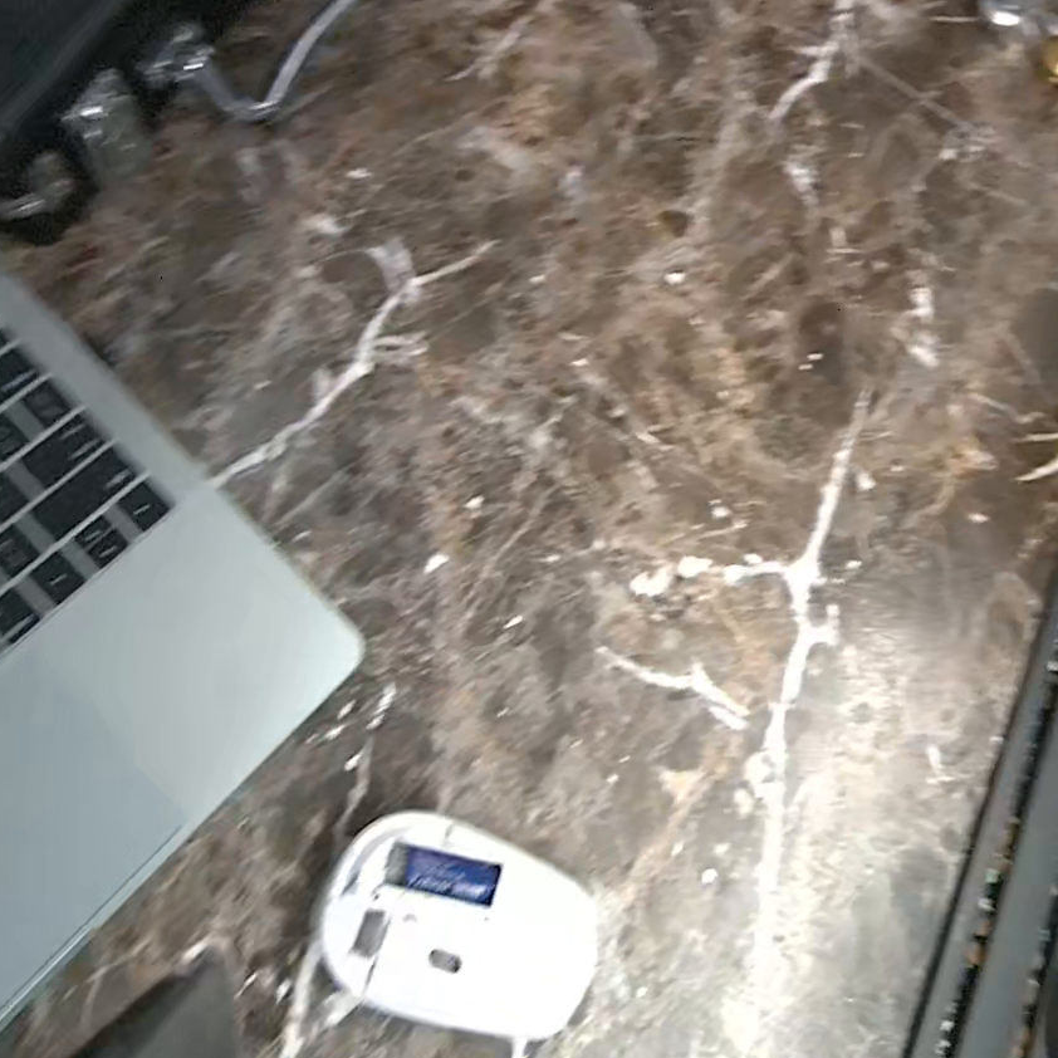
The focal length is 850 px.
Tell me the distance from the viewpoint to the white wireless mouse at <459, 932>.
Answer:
Looking through the camera, the white wireless mouse at <459, 932> is about 0.292 meters away.
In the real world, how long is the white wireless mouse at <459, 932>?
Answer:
In real life, the white wireless mouse at <459, 932> is about 0.097 meters long.
